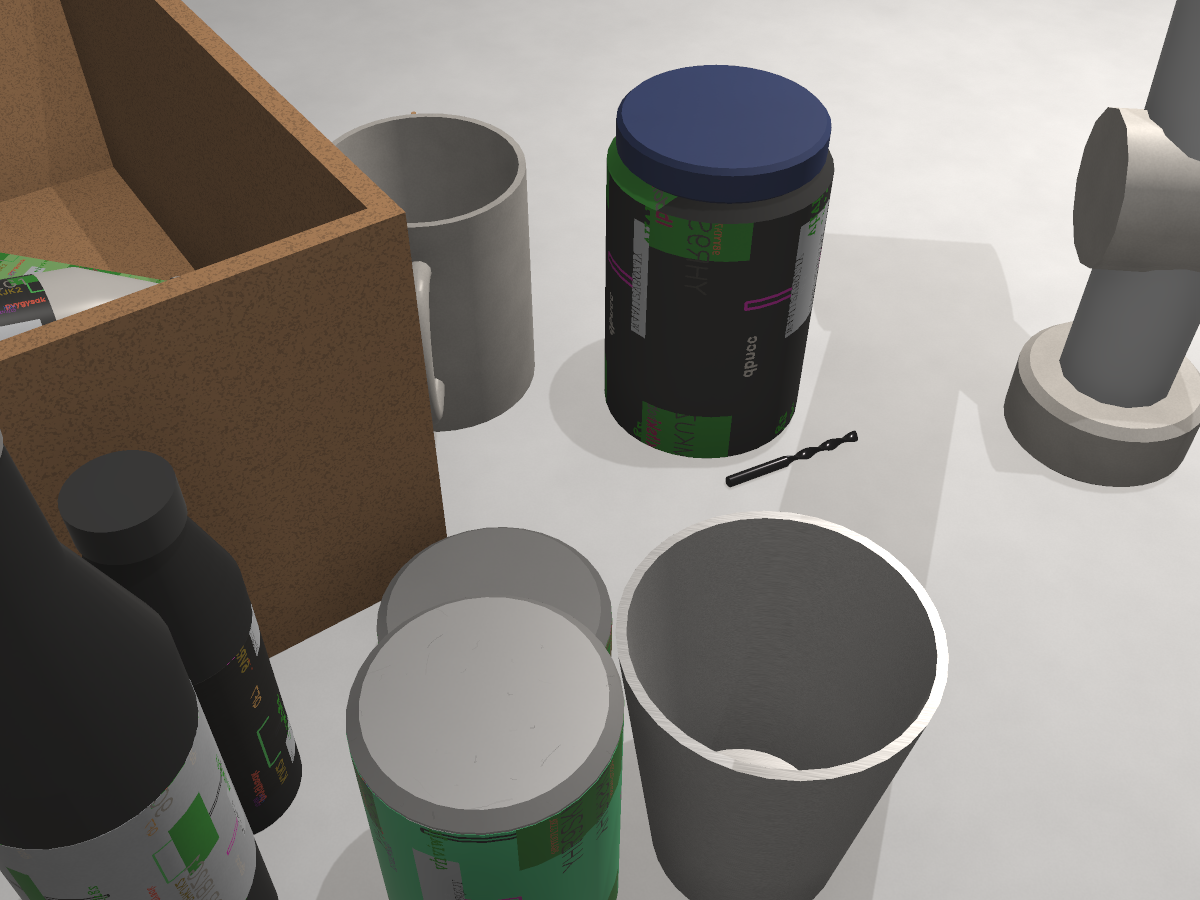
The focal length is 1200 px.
If you measured the jar at (712, 256) with a tape, what would you get along its longest side? around 16.3 cm
check: width of the jar at (712, 256) < 6 cm? No
I need the actual distance from the can at (491, 754) to the cup at (771, 690), not the on-screen one. The distance is about 13.3 cm.
What is the distance between the camera and the cup at (771, 690)? I'd say 40.6 cm.
